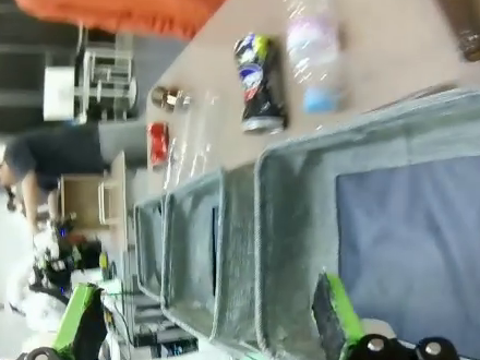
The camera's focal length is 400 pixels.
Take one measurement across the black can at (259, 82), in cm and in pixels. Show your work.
True size ≈ 5.9 cm
Endpoints: (241, 85), (283, 80)
Size in the image = √((283 − 241)² + (85 − 80)²) = 42 px
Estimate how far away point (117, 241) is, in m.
2.76
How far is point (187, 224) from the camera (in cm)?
75.4
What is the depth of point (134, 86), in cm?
569.0
